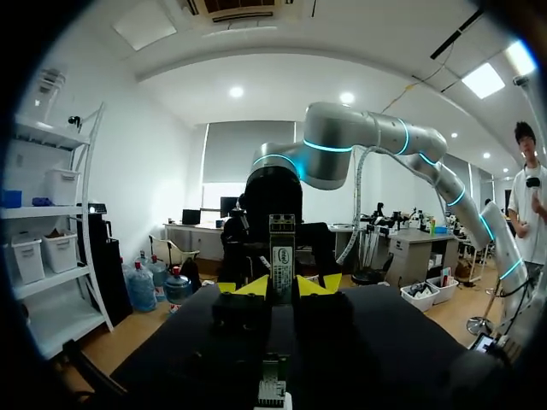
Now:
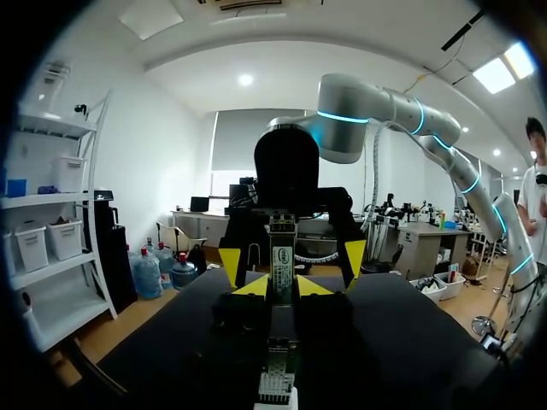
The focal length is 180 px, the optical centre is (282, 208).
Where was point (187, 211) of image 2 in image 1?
[179, 224]
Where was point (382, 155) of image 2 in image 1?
[371, 165]
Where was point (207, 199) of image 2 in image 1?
[198, 212]
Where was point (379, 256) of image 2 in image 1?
[371, 264]
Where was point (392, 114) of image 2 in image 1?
[377, 140]
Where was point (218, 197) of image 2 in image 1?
[209, 210]
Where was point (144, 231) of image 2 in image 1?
[136, 243]
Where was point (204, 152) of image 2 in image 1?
[195, 164]
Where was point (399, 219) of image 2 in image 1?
[389, 227]
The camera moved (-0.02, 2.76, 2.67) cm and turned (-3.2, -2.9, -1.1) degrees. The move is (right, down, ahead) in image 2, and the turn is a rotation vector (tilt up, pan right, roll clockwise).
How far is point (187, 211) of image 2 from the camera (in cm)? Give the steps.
Same point in image 1: (179, 224)
Lens distortion: too large to triangulate
Depth by eye ≈ 244.6 cm
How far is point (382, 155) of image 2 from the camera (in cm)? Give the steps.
Same point in image 1: (371, 165)
Lens distortion: too large to triangulate
Depth by eye ≈ 268.2 cm
